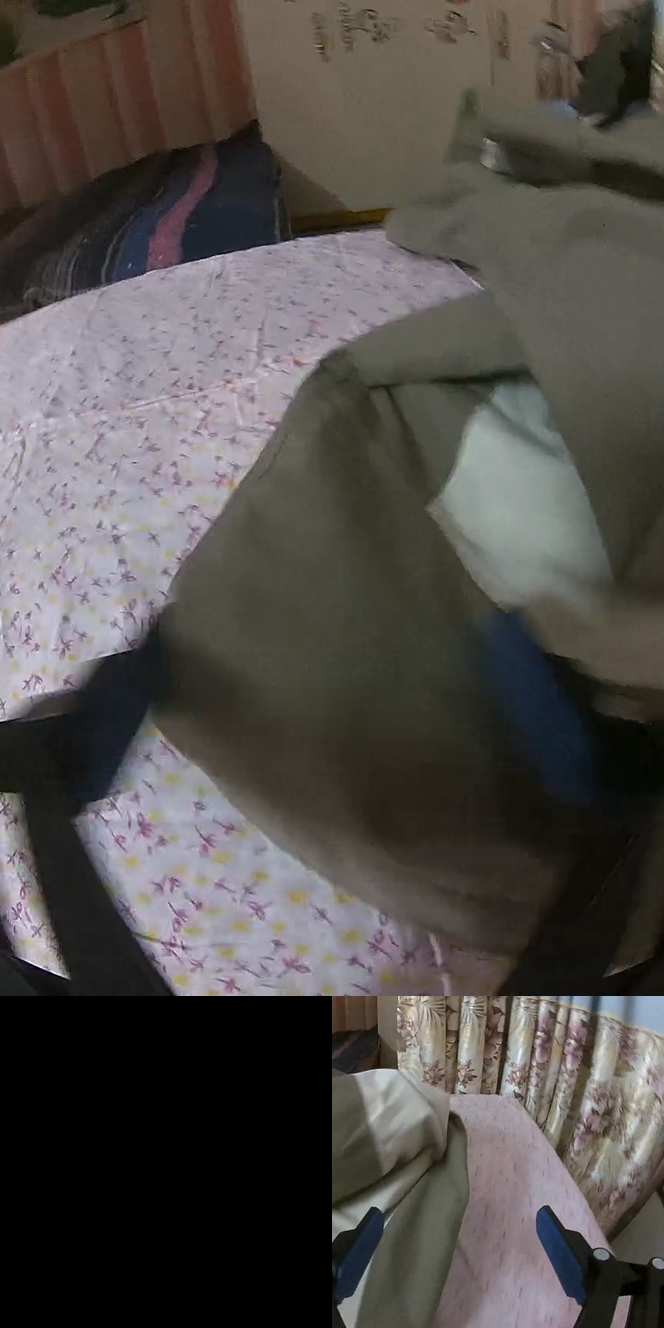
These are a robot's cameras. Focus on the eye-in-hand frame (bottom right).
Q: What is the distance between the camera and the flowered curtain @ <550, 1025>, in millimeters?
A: 415 millimeters.
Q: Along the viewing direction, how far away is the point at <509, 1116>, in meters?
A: Estimated at 0.433 meters.
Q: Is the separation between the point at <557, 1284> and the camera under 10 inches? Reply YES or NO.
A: YES
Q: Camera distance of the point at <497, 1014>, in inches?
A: 15.6 inches from the camera.
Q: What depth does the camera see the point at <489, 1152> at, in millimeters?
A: About 336 millimeters.
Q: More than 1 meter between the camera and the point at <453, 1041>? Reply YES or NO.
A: NO
